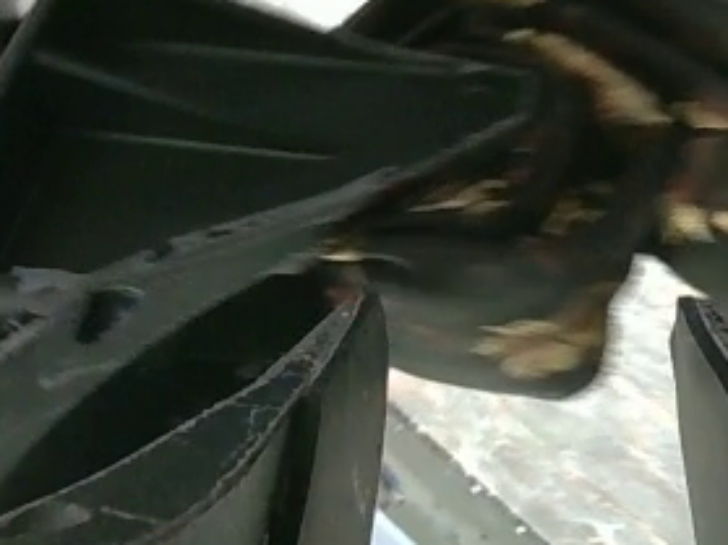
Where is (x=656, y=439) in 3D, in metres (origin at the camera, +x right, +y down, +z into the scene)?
(0.075, 0.043, 0.259)

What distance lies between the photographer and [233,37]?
0.573 feet

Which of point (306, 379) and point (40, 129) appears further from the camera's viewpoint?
point (40, 129)

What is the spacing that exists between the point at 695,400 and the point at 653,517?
17.7 cm

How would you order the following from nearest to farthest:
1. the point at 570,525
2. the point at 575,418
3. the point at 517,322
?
the point at 517,322
the point at 575,418
the point at 570,525

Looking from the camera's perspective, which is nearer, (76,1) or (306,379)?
(306,379)

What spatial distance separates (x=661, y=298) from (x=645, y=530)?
0.11 metres

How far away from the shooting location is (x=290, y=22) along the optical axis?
0.17 m

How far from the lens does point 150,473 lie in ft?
0.30

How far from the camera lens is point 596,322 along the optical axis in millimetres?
166

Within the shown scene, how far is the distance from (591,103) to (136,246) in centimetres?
7.7

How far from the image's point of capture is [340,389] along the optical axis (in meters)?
0.12

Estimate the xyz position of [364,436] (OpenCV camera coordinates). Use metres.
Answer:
(0.000, 0.020, 0.131)

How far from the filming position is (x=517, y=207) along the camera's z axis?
6.44 inches

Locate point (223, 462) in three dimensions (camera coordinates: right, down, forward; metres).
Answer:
(-0.012, 0.016, 0.093)

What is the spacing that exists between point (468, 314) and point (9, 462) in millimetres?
67

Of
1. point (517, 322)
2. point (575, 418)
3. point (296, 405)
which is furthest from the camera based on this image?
point (575, 418)

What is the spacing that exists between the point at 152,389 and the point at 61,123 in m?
0.05

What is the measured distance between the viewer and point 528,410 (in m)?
0.31

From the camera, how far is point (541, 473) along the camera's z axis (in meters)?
0.33

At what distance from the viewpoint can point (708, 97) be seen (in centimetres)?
15.5

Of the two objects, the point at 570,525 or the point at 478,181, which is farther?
the point at 570,525
